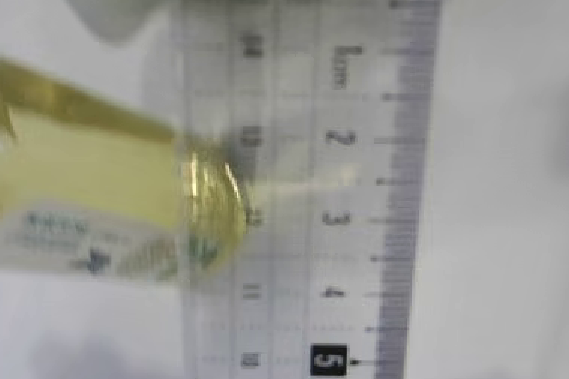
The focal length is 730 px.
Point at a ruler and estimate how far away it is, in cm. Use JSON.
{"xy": [309, 77], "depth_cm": 8.3}
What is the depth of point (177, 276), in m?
0.338
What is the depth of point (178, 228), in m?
0.307
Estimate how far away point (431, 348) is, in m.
0.296
